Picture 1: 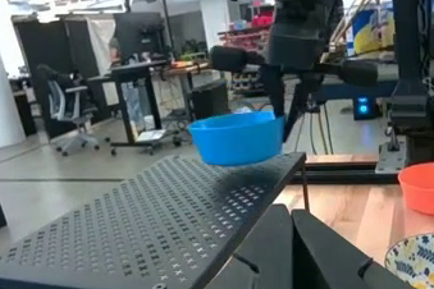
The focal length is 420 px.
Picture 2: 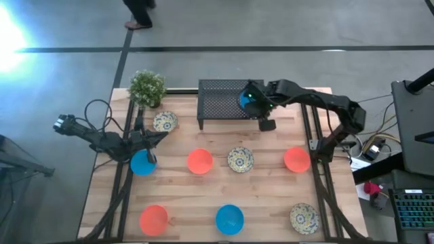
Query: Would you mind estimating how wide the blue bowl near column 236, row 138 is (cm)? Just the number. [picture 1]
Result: 10.9
